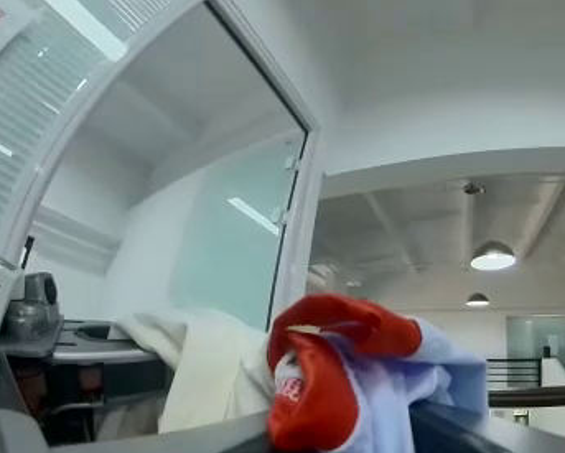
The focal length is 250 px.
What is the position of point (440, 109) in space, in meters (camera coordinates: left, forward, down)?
(-0.900, 1.299, -0.778)

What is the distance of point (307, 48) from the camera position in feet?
4.828

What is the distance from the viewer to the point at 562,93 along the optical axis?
0.826 metres

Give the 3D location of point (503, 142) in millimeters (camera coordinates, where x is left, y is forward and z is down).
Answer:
(-1057, 933, -499)

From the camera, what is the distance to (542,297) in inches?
132.62

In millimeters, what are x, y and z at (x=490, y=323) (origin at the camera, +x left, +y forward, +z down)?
(-4576, 3995, 2137)

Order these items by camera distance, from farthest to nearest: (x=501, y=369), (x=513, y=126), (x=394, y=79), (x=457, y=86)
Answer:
1. (x=501, y=369)
2. (x=394, y=79)
3. (x=457, y=86)
4. (x=513, y=126)

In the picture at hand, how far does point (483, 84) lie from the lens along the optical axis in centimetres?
120.1

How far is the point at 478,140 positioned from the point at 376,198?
2.466 m

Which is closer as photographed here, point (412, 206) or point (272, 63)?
point (272, 63)

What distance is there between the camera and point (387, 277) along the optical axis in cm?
602.3

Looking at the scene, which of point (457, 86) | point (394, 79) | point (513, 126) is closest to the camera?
point (513, 126)

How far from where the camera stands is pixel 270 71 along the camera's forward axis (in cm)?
122.1

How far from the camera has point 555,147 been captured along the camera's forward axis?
2.413 ft

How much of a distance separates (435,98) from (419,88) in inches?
7.44

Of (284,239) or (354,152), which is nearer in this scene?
(284,239)

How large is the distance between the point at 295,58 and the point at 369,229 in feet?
11.967

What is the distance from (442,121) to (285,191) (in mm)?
998

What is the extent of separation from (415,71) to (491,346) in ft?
18.809

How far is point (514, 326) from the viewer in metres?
3.768

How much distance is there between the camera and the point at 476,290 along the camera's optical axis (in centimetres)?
446.1

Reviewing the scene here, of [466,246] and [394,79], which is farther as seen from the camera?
[466,246]

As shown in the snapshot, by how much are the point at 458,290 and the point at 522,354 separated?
2.338m
